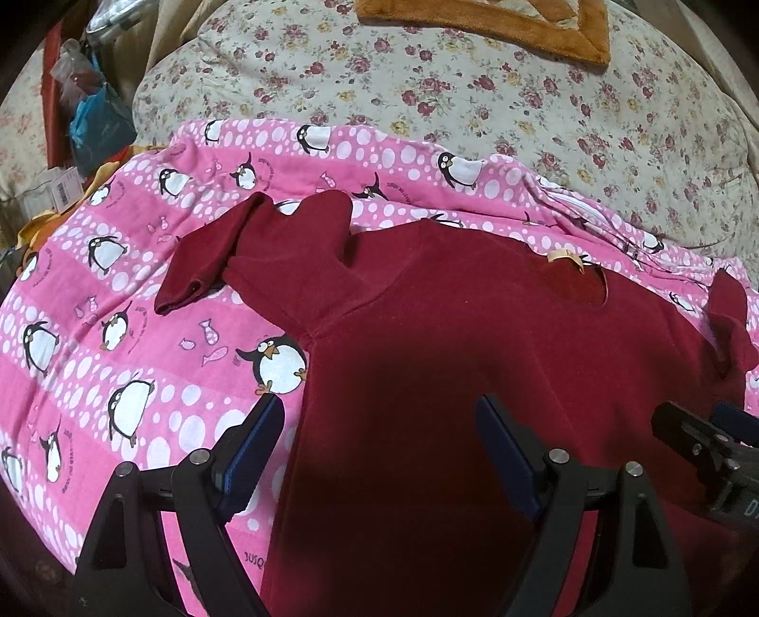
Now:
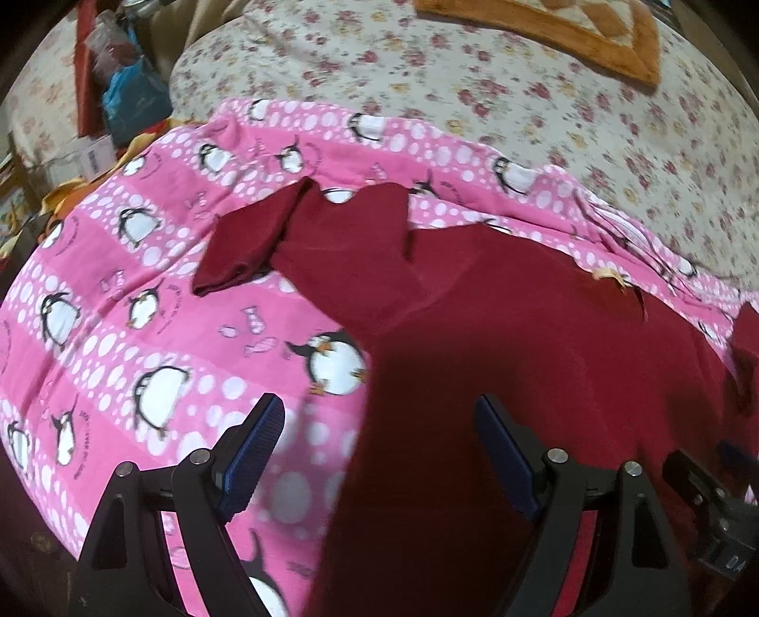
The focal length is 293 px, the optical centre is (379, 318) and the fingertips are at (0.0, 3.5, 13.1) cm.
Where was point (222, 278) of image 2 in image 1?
[181, 296]
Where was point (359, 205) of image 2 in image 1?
[305, 214]
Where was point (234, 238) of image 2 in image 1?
[191, 258]
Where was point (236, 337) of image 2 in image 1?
[194, 349]
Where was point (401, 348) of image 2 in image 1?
[339, 345]
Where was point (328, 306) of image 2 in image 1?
[272, 313]
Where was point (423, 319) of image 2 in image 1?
[362, 317]
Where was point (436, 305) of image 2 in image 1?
[375, 303]
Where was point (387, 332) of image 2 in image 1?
[324, 332]
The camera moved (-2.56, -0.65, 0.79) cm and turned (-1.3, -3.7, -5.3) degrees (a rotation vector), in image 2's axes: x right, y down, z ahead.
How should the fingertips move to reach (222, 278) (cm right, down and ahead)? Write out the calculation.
Match in image 1: (181, 296)
Lens distortion: too large to triangulate
Estimated depth ≈ 19.6 cm
Right of the camera ≈ -11.8 cm
Down from the camera ≈ -3.0 cm
Offset = (right, down, depth) − fingertips = (-11.8, -3.0, 19.6) − (0.0, 3.5, 13.1) = (-11.8, -6.5, 6.5) cm
Between the fingers? no
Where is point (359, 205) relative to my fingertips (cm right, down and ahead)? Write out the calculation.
Match in image 1: (305, 214)
Lens distortion: too large to triangulate
Estimated depth ≈ 22.8 cm
Right of the camera ≈ -1.6 cm
Down from the camera ≈ -9.3 cm
Offset = (right, down, depth) − fingertips = (-1.6, -9.3, 22.8) − (0.0, 3.5, 13.1) = (-1.6, -12.8, 9.7) cm
Between the fingers? no
